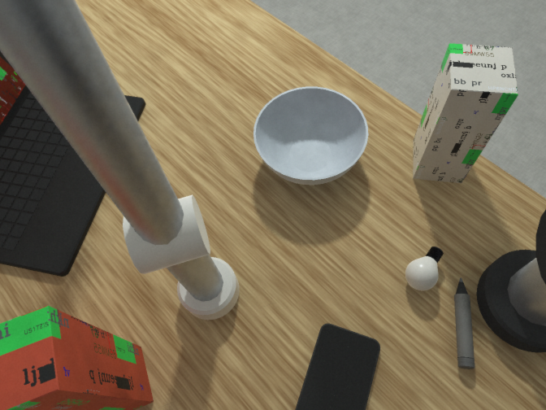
The bulb located at x=424, y=270 and the bowl located at x=310, y=135 are 26.1 cm apart.
In camera coordinates, pixel x=132, y=368 has a depth of 46.6 cm.
Looking at the bowl located at x=310, y=135 and the box located at x=463, y=111, what sits nearer the lens is the box.
The z-distance from the camera to the marker located at x=464, y=328 is 48.5 cm.
